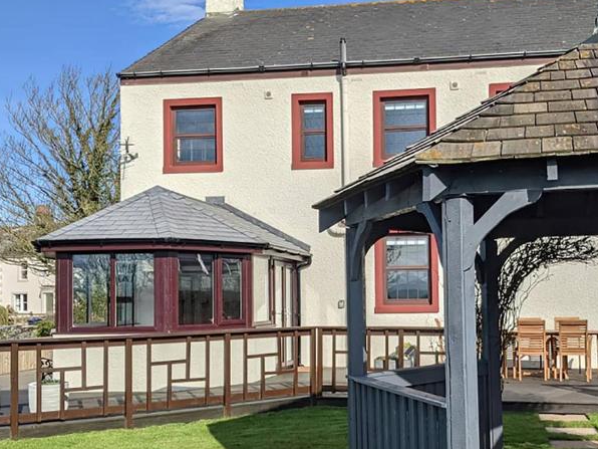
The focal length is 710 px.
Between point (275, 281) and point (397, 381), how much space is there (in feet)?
30.4

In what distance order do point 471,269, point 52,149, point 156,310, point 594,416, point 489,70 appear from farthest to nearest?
point 52,149
point 489,70
point 156,310
point 594,416
point 471,269

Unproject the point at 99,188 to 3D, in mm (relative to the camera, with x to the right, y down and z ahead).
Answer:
(-7099, -1250, 26768)

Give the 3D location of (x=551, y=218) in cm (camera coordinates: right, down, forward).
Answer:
(245, -7, 672)

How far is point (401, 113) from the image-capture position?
16.5 m

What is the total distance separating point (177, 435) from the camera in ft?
32.3

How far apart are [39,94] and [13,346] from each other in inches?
779

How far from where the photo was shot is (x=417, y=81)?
1626 cm

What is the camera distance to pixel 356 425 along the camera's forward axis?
600 centimetres

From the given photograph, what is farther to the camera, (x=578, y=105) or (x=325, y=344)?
(x=325, y=344)

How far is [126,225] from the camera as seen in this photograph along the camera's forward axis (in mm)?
13600

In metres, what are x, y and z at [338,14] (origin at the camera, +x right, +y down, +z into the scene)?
(1.09, -5.54, 19.38)

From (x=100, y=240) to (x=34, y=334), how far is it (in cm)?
1312

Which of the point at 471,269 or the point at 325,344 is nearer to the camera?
the point at 471,269

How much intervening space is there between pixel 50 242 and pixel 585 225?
31.1 feet

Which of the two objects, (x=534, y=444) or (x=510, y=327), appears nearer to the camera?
(x=534, y=444)

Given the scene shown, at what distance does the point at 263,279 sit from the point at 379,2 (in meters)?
9.16

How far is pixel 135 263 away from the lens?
522 inches

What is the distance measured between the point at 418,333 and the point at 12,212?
20594 millimetres

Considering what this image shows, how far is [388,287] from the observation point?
15981mm

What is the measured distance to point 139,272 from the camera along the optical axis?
13.3 meters

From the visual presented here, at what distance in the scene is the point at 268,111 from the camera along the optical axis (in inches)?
671

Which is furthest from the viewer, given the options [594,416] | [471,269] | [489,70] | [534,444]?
[489,70]
